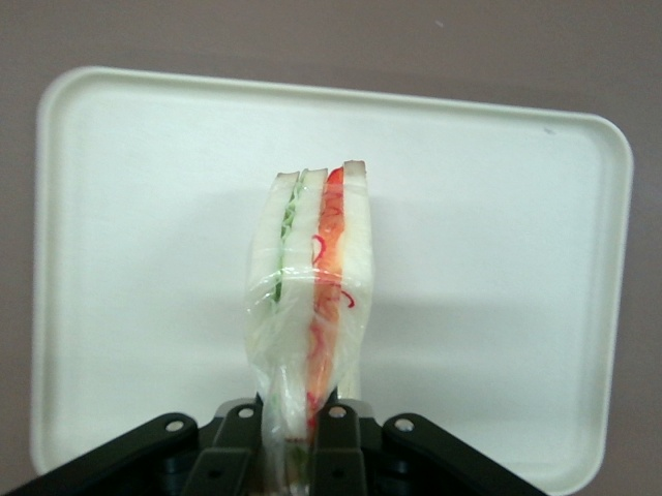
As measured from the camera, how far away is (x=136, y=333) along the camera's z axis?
0.256m

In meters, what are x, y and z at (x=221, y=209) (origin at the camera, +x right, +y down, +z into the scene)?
(-0.072, -0.028, 0.257)

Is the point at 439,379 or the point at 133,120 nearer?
the point at 133,120

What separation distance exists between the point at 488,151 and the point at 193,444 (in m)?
0.253

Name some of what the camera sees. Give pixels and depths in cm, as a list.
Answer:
- tray (498,207): 27.8 cm
- sandwich (310,300): 12.5 cm

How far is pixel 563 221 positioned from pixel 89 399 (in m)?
0.341

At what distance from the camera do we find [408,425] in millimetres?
108

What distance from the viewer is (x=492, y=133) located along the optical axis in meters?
0.275

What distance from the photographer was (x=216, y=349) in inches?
10.28

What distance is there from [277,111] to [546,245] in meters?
0.208

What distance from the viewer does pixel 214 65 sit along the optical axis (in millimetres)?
254

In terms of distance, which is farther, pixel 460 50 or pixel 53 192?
pixel 460 50

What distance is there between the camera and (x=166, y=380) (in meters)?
0.259

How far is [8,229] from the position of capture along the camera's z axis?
24.7cm

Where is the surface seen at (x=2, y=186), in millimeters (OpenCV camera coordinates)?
(-204, -41, 246)

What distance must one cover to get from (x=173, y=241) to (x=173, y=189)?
3.3 cm

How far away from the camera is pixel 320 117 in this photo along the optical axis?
0.261m
